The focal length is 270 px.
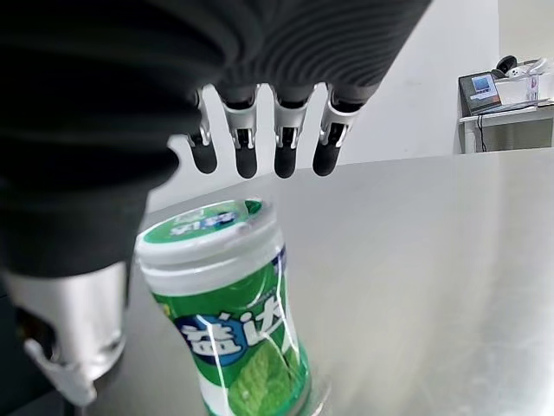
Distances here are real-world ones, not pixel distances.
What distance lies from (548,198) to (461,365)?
0.192 metres

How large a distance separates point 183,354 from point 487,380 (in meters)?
0.135

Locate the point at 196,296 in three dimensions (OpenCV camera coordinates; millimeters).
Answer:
(-18, 20, 74)

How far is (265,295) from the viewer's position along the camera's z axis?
0.081m

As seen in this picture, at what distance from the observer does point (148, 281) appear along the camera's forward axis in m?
0.078

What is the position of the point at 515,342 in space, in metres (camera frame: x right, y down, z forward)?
(0.103, 0.049, 0.111)

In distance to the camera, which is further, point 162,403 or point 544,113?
point 544,113

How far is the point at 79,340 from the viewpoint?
0.055 metres

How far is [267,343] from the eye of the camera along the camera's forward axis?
8.8 cm

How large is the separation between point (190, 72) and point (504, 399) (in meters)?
0.137

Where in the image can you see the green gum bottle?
[229,313]

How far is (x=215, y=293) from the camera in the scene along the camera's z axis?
7.4cm

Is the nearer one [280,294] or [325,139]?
[280,294]

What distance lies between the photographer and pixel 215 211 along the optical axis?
9.4 centimetres

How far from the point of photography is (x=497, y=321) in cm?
12.3

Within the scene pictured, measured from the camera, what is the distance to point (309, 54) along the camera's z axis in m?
0.062

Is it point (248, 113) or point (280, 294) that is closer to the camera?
point (280, 294)

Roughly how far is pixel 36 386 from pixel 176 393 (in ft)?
0.312
